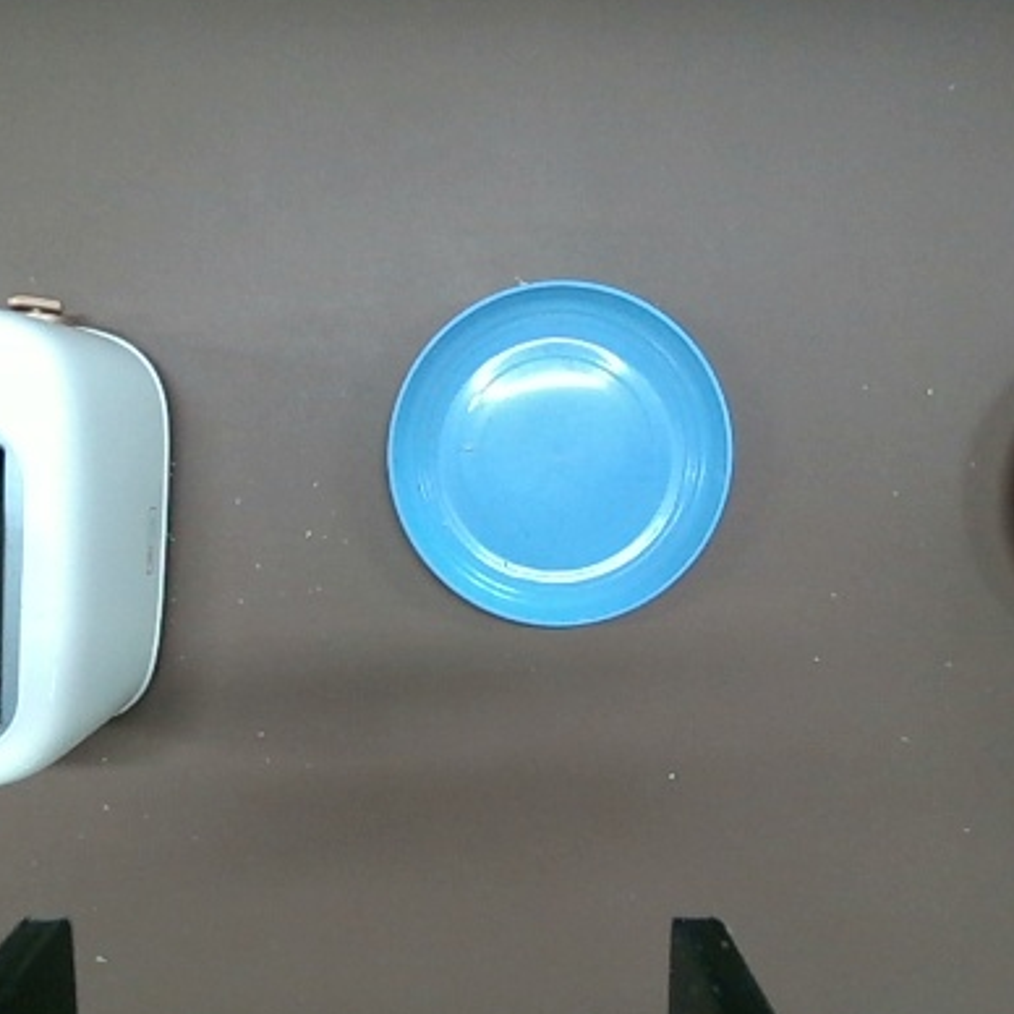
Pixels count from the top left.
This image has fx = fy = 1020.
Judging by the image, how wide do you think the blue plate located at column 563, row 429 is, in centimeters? 19.7 centimeters
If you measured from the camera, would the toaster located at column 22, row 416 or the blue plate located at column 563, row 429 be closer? the toaster
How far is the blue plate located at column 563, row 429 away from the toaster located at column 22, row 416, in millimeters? 300 millimeters
